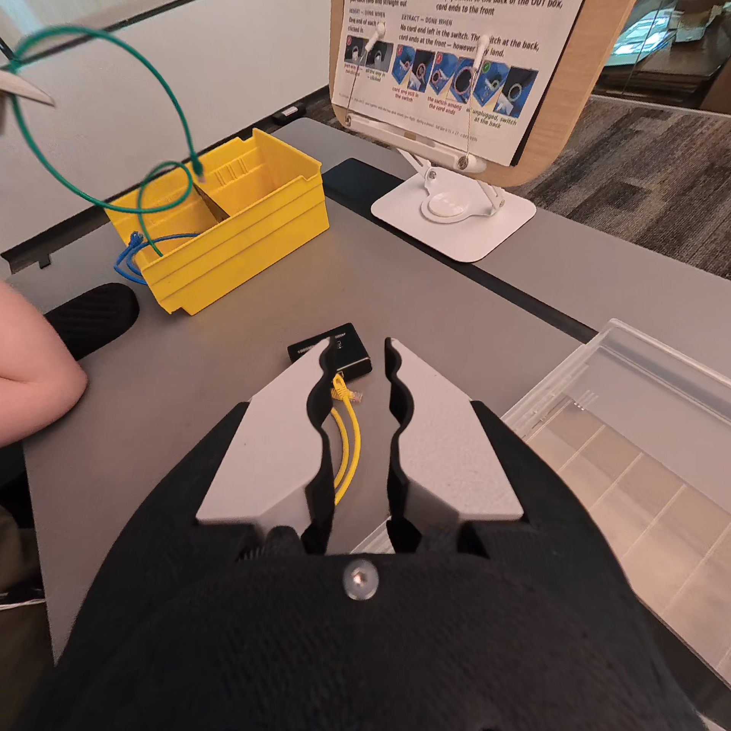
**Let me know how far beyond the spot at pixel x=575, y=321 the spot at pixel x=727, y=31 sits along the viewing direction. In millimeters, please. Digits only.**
1421

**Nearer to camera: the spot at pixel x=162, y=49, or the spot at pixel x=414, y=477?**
spot at pixel x=414, y=477

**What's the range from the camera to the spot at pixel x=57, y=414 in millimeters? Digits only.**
385

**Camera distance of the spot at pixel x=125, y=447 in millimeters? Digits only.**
367

